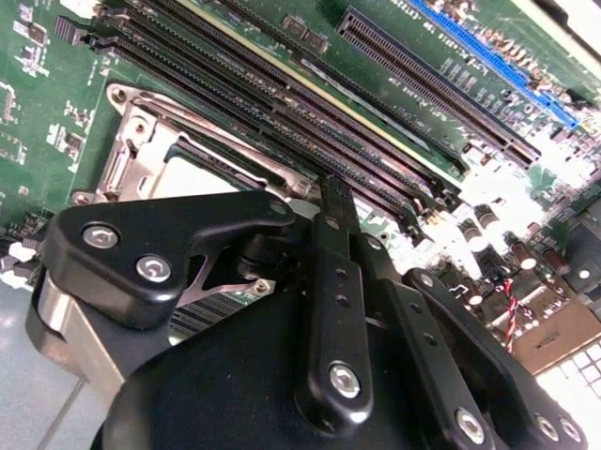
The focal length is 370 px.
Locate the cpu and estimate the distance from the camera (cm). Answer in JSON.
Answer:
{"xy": [202, 179], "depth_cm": 15.2}

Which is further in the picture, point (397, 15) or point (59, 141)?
point (59, 141)

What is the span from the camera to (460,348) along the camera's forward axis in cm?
10.1

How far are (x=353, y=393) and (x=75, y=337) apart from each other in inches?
2.12

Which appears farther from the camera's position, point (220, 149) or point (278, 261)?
point (220, 149)

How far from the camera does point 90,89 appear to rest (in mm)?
143

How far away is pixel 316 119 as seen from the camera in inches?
5.62

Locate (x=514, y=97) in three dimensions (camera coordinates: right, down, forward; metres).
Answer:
(0.080, -0.047, 0.137)

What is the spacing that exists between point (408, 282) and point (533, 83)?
0.233ft

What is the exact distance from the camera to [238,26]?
0.126m

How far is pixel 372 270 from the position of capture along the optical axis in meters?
0.110

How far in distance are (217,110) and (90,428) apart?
0.494ft

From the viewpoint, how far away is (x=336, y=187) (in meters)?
0.146

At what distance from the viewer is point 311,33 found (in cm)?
12.8

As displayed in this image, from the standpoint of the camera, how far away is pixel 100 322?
6.9cm

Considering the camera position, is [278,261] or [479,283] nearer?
[278,261]

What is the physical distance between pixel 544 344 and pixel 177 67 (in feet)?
0.638

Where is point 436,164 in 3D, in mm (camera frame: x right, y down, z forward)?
(52, -22, 141)
